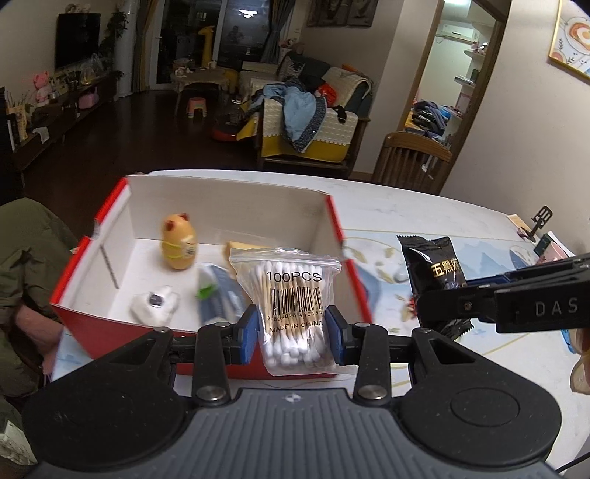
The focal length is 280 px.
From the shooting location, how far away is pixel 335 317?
0.425 feet

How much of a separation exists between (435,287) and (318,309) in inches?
3.05

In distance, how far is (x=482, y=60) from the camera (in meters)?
1.91

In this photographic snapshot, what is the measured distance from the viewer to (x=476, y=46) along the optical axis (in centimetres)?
197.0

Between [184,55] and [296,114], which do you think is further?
[184,55]

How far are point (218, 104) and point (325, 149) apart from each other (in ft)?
6.53

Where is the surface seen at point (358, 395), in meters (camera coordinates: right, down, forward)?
(0.016, 0.036, 0.059)

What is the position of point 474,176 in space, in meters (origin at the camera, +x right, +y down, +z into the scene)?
(0.890, -0.338, 1.101)

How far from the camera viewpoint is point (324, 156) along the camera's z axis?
2051mm

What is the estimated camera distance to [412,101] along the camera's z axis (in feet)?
6.42

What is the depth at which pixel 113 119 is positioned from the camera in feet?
8.49

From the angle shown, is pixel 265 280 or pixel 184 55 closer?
pixel 265 280

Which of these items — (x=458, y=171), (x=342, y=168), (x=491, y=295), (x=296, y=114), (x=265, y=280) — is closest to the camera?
(x=491, y=295)

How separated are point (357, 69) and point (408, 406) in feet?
8.82

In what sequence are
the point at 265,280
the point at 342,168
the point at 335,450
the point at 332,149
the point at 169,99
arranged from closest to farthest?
the point at 335,450, the point at 265,280, the point at 332,149, the point at 342,168, the point at 169,99

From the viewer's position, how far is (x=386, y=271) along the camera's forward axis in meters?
0.45

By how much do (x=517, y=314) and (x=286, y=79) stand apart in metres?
3.57

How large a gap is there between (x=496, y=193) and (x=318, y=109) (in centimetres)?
127.5

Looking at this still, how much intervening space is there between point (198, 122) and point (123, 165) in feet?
3.95

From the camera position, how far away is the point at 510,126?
851mm

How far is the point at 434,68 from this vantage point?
10.845ft

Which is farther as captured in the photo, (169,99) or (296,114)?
(169,99)

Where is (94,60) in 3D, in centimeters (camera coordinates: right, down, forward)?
(-267.6, -251.6, 235.6)
